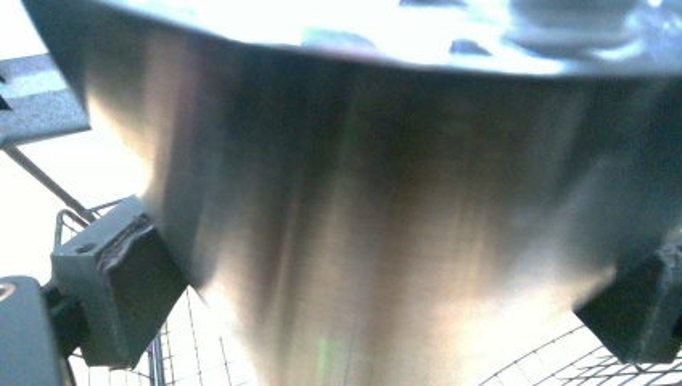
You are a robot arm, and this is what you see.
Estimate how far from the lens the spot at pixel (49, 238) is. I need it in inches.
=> 9.0
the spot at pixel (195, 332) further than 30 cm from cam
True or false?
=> false
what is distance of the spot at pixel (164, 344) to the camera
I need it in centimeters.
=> 18.8
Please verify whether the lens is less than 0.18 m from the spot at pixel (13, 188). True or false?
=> false
